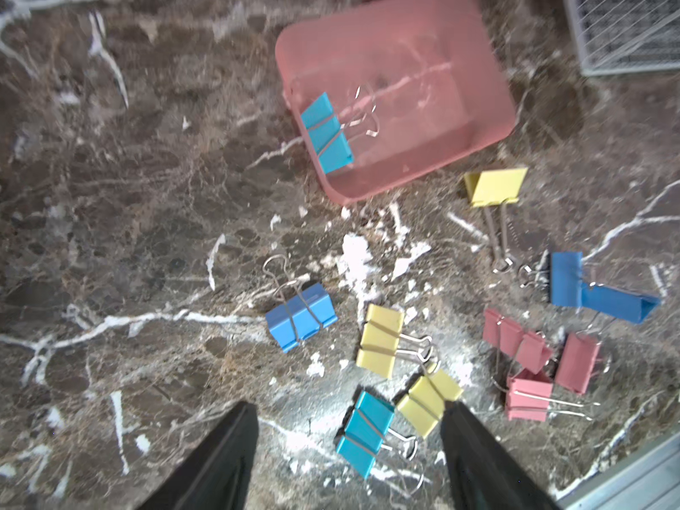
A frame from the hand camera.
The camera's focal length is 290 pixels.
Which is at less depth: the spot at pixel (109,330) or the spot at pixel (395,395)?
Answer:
the spot at pixel (109,330)
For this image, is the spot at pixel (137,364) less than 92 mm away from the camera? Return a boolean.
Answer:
false
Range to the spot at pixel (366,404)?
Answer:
242 mm
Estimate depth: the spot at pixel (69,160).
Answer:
220 mm
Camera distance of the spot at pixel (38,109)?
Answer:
218 mm
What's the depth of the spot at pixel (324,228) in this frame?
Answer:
251 mm
